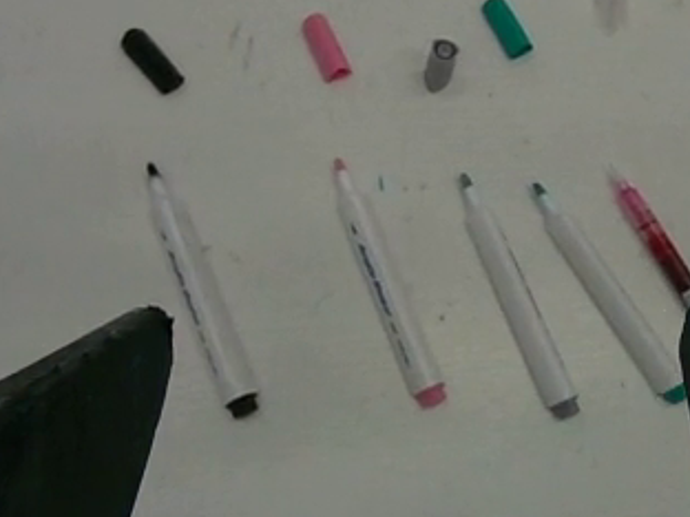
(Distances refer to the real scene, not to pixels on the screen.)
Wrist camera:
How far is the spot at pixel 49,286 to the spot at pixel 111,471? Approximately 251 millimeters.
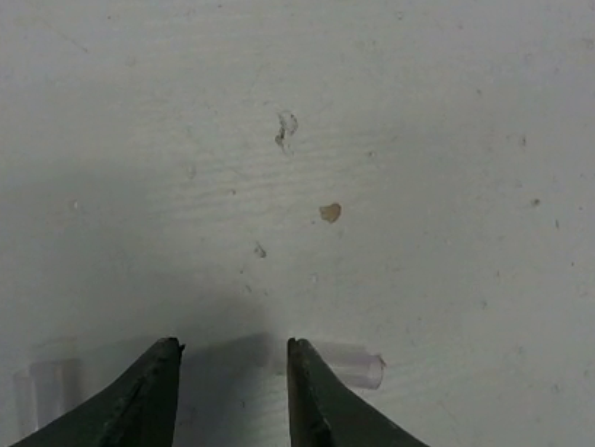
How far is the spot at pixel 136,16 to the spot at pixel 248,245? Approximately 68 millimeters.
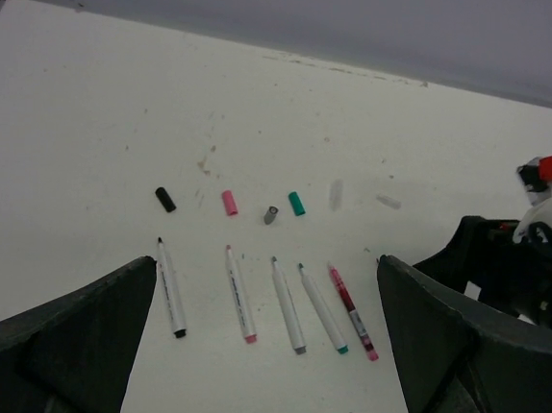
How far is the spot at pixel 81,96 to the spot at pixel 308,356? Approximately 428 millimeters.
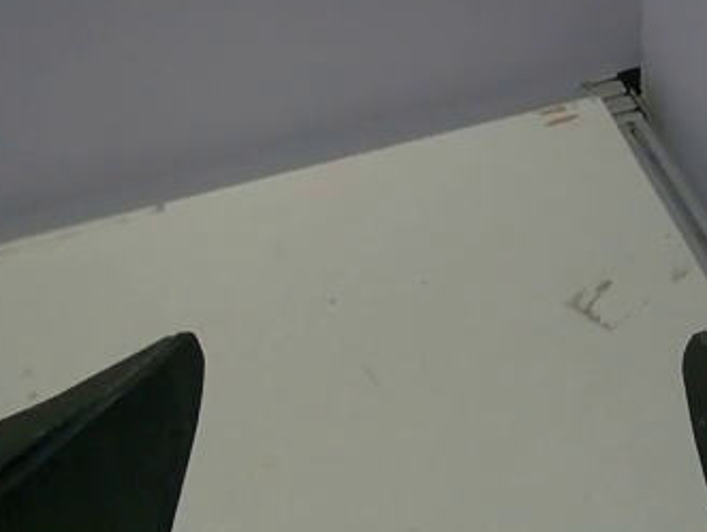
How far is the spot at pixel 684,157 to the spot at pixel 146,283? Approximately 501 millimeters.
